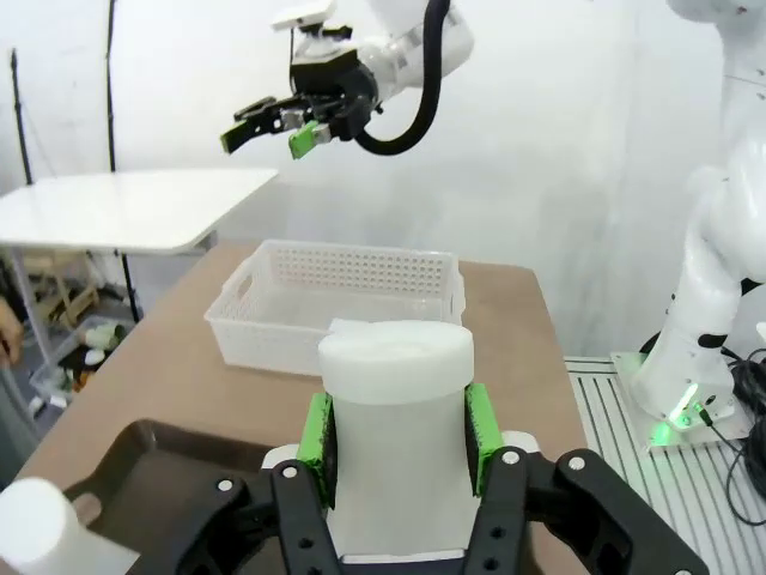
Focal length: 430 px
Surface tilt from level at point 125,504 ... 1 degree
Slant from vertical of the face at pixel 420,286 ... 2 degrees
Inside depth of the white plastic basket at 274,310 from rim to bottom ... 2.9 inches
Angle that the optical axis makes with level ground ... 31 degrees
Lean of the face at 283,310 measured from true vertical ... 89 degrees
